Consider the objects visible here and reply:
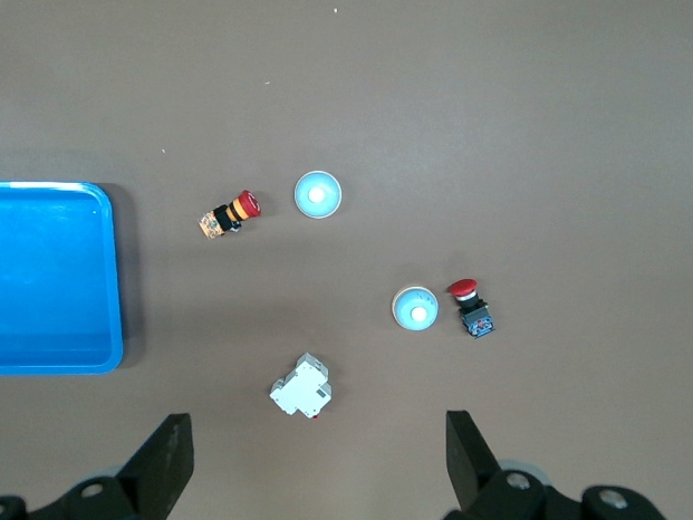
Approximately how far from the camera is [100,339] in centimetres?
61.6

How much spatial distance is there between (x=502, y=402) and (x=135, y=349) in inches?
21.57

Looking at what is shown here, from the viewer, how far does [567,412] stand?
65.0 centimetres

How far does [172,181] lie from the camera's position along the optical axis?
1.928 feet

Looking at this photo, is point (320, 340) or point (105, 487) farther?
point (320, 340)

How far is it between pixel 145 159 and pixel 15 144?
0.174 m

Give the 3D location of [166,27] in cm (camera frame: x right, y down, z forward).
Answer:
(-23.3, -30.2, 55.9)

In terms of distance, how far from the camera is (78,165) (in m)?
0.582

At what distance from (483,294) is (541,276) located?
0.286 feet

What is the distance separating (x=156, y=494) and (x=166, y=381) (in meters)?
0.561

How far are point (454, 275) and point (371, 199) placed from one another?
0.528 feet

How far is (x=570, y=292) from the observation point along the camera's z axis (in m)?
0.622

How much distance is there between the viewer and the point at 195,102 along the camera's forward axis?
573 millimetres

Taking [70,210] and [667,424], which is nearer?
[70,210]

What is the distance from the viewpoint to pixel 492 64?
57.4cm

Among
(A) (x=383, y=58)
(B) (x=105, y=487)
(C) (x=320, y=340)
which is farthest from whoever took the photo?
(C) (x=320, y=340)

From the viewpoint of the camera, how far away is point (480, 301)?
59.9 cm

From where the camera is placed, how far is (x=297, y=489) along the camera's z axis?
66.0 cm

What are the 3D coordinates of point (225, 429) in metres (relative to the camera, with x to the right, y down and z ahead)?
(-0.180, 0.253, 0.643)

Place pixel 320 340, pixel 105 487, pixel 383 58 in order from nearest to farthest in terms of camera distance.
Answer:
pixel 105 487, pixel 383 58, pixel 320 340

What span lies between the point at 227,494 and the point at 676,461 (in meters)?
0.701

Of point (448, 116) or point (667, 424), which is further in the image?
point (667, 424)

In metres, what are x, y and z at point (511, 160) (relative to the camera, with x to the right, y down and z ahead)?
(0.228, -0.138, 0.593)
